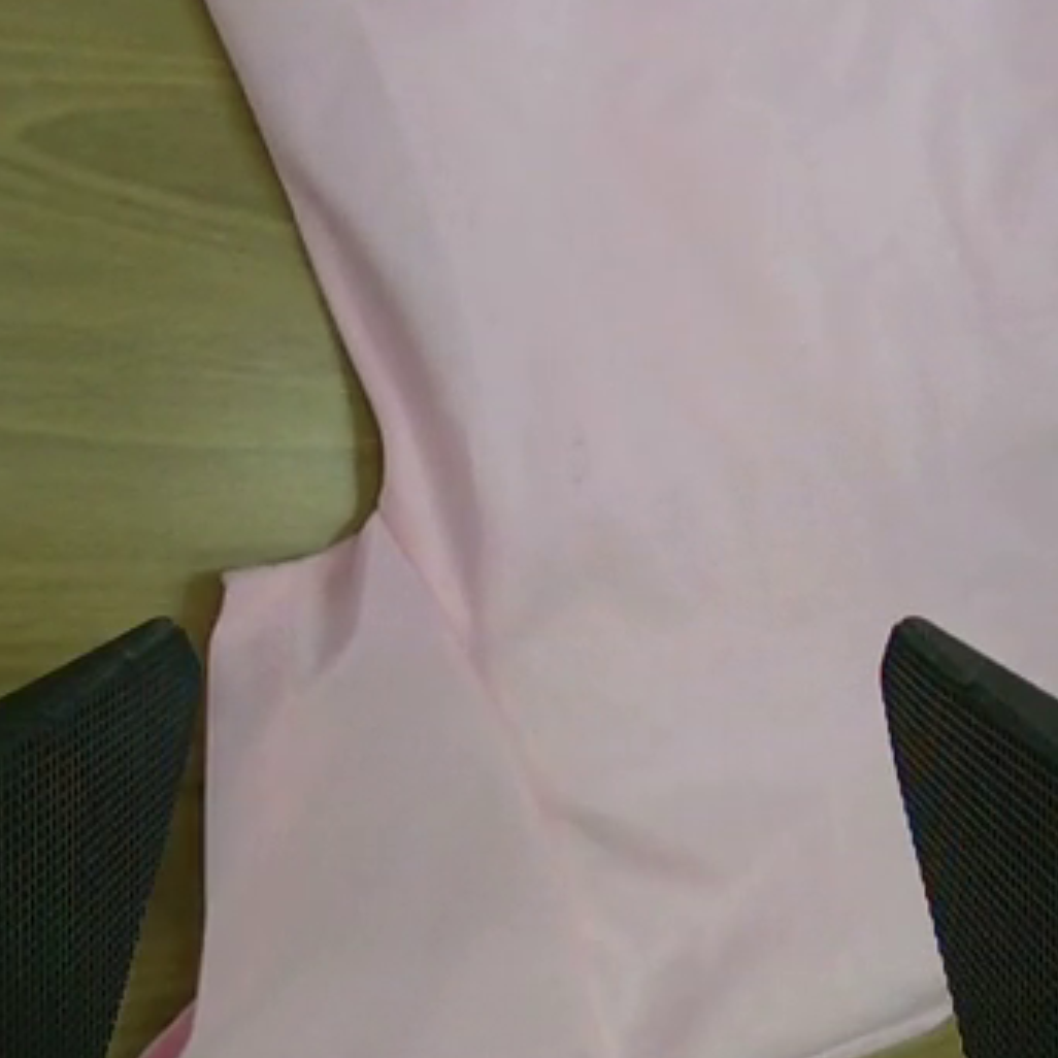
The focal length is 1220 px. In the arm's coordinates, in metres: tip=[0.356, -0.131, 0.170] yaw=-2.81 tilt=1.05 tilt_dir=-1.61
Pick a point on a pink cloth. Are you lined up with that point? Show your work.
Pink cloth: pixel (833, 218)
Where the gripper would land if it went straight down: (206, 612)
Gap right in the picture: about 0.192 m
Gap up in the picture: about 0.120 m
Picture right, in the arm's axes = (cos(yaw), sin(yaw)) = (cos(-2.81), sin(-2.81)) = (-0.946, -0.326)
Picture up, in the arm's axes = (-sin(yaw), cos(yaw)) = (0.326, -0.946)
Move = gap right * picture right + gap up * picture up = 0.192 * (-0.946, -0.326) + 0.120 * (0.326, -0.946) = (-0.143, -0.176) m
Goal = tip + move = (0.356, -0.131) + (-0.143, -0.176) = (0.213, -0.307) m
Distance to move = sqrt((-0.143)^2 + (-0.176)^2) = 0.227 m
Lined up (within 0.02 m)? 0.227 >= 0.02, so no
